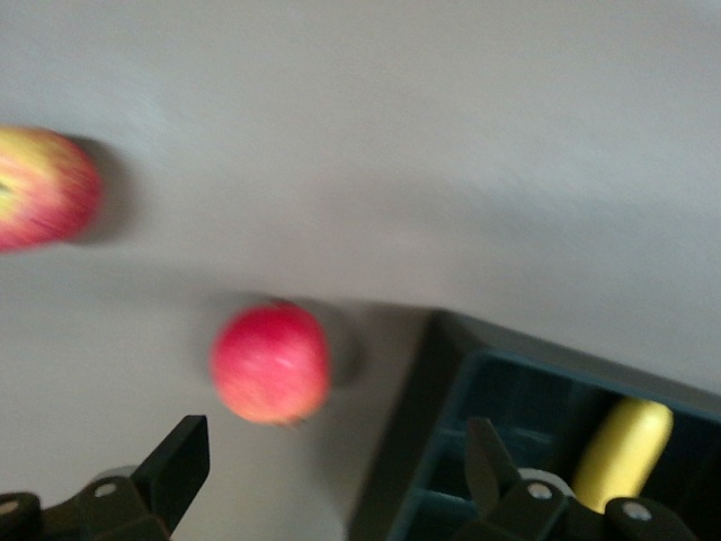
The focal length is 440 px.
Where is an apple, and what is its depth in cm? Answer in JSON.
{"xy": [41, 185], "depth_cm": 23.4}
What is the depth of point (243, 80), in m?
0.285
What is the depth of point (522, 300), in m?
0.342
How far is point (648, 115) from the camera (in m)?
0.316
